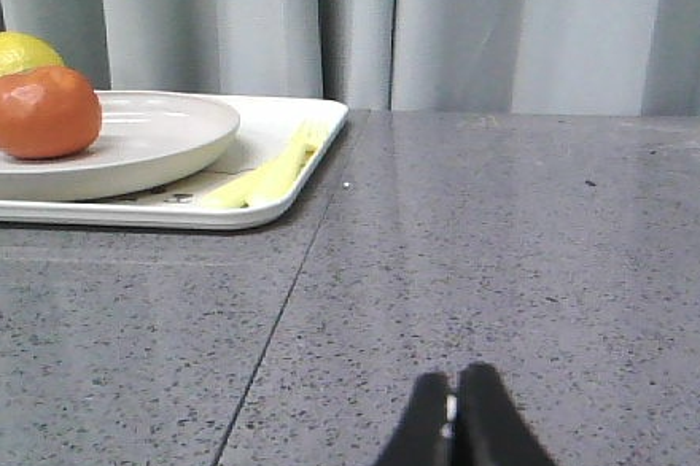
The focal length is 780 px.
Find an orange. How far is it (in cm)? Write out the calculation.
Pixel: (40, 112)
Opposite edges: (41, 67), (41, 158)
Size in pixels = 158 − 67 = 91 px
Actual size ≈ 5.9 cm
Distance from the camera = focal length × actual size ÷ size in pixels = 780 × 5.9 ÷ 91 = 50.6 cm
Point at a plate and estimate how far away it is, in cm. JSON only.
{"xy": [161, 137], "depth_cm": 58.3}
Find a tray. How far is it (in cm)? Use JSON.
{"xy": [167, 207], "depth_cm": 43.2}
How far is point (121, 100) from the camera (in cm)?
60.9
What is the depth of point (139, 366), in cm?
30.8
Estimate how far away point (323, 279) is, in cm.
38.5
